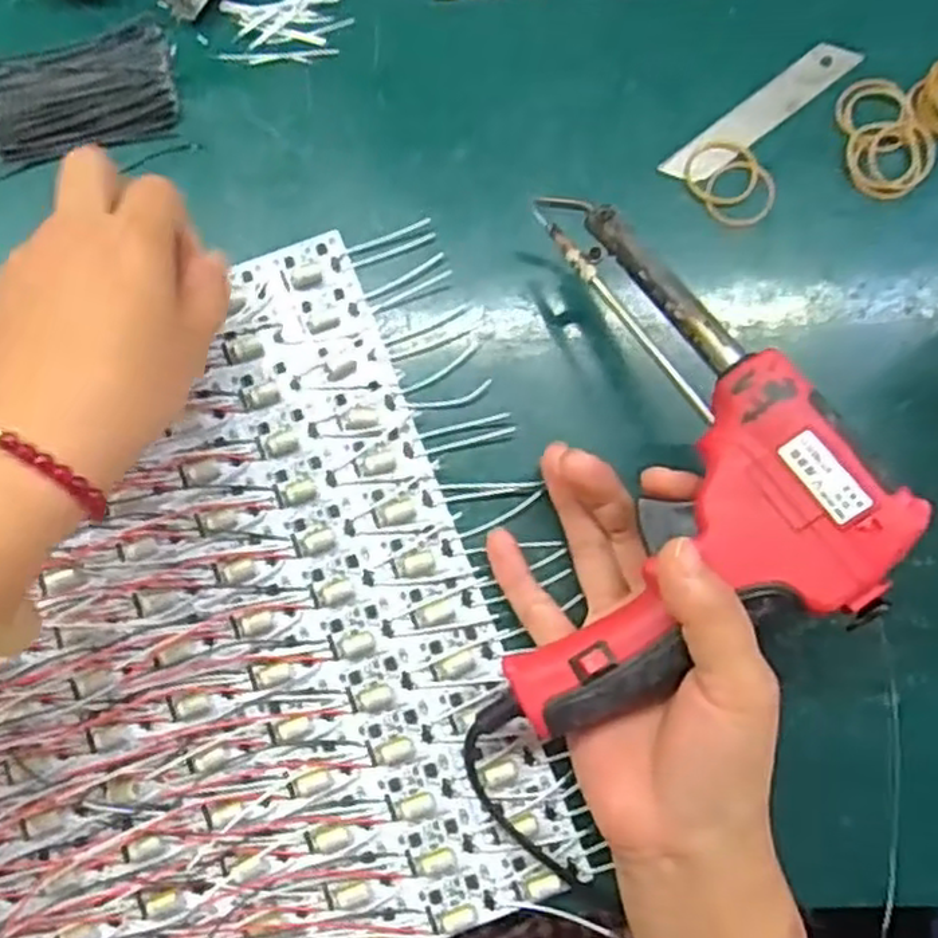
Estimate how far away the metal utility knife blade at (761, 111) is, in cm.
38.9
